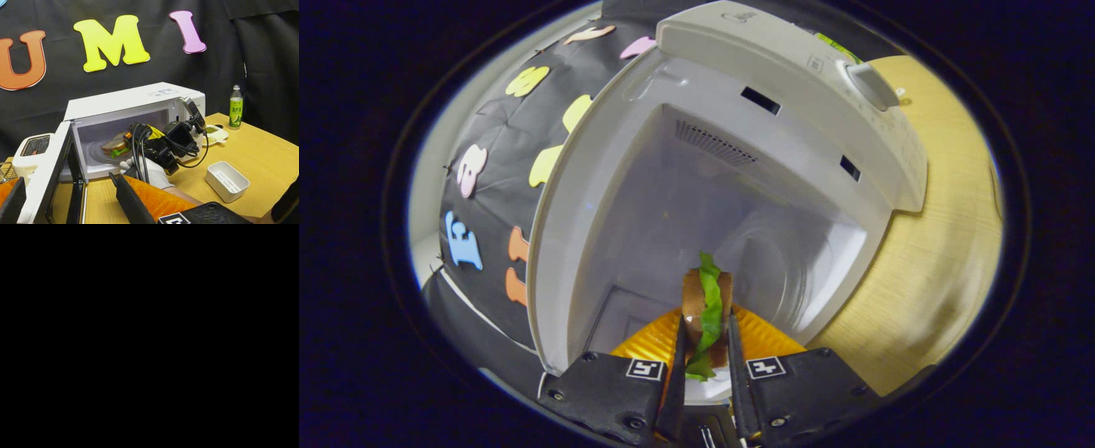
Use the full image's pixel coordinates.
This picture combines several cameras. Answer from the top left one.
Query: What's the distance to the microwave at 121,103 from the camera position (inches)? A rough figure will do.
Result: 19 in
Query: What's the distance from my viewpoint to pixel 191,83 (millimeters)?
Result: 974 mm
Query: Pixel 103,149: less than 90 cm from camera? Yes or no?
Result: yes
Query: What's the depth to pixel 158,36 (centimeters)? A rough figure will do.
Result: 86 cm
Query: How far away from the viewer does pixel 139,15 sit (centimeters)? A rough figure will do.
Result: 80 cm
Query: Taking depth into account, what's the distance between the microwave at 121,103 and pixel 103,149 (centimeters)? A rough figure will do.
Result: 20 cm
